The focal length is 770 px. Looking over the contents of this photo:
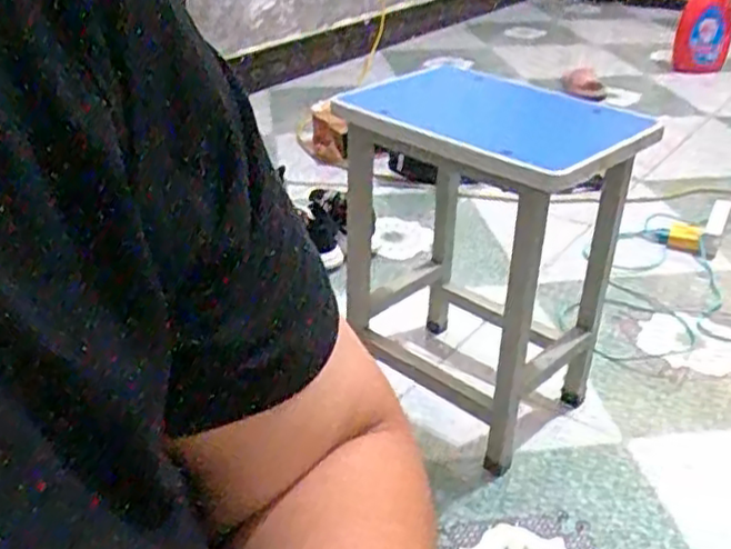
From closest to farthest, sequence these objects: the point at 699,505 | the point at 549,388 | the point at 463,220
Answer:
1. the point at 699,505
2. the point at 549,388
3. the point at 463,220

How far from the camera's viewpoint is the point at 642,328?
134.5 cm

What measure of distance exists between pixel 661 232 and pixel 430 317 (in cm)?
58.8

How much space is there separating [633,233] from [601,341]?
1.286 ft

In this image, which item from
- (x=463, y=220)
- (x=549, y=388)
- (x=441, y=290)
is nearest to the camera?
(x=549, y=388)

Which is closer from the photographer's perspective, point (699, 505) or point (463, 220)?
point (699, 505)

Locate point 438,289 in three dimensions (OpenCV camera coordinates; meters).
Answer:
(0.118, 0.024, 1.256)

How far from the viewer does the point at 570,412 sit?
1120mm

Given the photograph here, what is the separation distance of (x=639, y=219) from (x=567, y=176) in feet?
2.890

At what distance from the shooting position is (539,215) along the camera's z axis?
847 millimetres

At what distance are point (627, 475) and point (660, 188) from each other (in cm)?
83.9

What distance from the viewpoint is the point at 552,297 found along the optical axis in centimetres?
136.7

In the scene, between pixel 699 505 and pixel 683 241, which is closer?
pixel 699 505

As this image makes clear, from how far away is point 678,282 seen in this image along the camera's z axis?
4.589ft

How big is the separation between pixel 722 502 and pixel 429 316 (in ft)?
1.650

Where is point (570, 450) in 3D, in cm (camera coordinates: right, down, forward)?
(27.8, 23.9, 104.9)

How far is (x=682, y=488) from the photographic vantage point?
1007 mm

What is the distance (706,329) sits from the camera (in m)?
1.318

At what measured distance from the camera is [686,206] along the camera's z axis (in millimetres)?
1549

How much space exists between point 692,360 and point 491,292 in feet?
1.087

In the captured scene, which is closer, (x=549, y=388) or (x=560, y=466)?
(x=560, y=466)

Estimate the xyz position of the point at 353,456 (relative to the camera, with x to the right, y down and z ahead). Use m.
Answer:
(-0.004, 0.068, 0.290)

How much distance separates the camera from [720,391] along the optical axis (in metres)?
1.174
